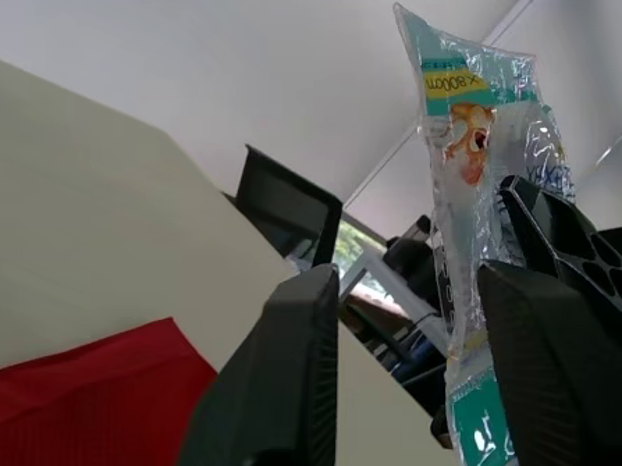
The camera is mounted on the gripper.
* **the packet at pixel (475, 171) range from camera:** 14 cm
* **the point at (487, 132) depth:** 14 cm
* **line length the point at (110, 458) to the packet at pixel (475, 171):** 21 cm
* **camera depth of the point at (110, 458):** 25 cm
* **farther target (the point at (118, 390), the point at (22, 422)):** the point at (118, 390)
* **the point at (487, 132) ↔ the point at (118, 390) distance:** 24 cm
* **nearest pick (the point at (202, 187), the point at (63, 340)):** the point at (63, 340)
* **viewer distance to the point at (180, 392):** 33 cm
